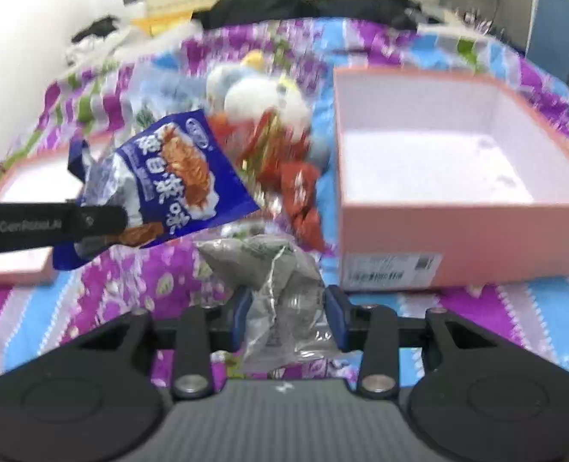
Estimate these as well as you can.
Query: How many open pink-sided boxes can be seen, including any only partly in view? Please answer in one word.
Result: Two
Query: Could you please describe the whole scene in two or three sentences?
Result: Robot grippers are working over a table covered with a colourful purple, blue and white patterned cloth. Shiny packets are being held up, and a pile of assorted items, including some that look soft and plush, lies behind them. Open pink containers with white interiors sit at the sides.
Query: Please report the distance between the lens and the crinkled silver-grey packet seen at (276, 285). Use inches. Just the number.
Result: 5.3
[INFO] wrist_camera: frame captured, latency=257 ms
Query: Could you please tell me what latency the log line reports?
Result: The log line reports a latency of 257 ms.
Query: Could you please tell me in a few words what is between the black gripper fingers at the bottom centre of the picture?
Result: A crinkled silver-grey packet
